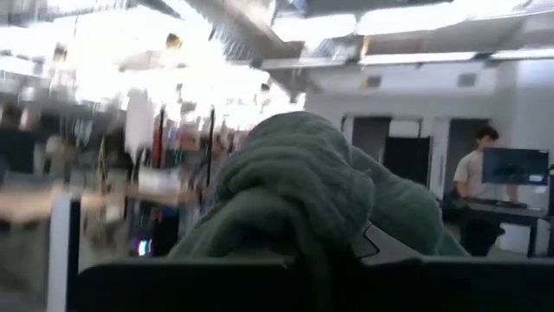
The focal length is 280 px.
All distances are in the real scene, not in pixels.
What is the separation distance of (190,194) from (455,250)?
2959 millimetres

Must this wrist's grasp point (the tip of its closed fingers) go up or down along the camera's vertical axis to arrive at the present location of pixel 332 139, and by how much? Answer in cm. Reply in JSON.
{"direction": "up", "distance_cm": 2.4}

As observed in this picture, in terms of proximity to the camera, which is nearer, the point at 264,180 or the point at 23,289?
the point at 264,180

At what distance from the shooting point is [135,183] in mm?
2963

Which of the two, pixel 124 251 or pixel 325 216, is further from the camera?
pixel 124 251

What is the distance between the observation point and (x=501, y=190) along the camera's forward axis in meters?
2.492

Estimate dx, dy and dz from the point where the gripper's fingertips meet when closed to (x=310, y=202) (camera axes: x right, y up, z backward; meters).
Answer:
(-0.002, 0.007, 0.039)

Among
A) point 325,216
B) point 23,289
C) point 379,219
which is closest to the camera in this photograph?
point 325,216

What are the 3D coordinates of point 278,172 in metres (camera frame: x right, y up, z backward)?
(0.001, -0.004, -0.077)

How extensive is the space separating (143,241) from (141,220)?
8.30 inches

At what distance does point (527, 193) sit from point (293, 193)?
3.245 m

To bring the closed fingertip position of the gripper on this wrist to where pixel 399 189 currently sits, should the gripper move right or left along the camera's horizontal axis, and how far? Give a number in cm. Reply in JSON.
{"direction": "right", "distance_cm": 3.8}

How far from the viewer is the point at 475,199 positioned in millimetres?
2586

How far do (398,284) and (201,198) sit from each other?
118.93 inches

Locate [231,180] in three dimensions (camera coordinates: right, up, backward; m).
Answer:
(-0.013, -0.007, -0.085)

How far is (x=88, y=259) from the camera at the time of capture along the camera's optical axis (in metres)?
2.727

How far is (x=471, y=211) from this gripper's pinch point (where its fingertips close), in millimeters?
2892

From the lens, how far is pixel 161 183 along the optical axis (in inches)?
111.61

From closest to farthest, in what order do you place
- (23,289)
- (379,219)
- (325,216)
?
(325,216) < (379,219) < (23,289)

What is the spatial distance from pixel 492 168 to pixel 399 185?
2964 millimetres

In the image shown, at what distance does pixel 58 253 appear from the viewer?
1.743m

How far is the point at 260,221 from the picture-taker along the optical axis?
0.070 m

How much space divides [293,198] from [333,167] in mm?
17

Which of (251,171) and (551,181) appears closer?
(251,171)

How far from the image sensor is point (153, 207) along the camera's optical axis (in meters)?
2.853

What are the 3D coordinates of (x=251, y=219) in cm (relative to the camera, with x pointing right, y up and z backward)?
(-0.6, -1.6, -7.1)

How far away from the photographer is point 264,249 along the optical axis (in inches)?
2.37
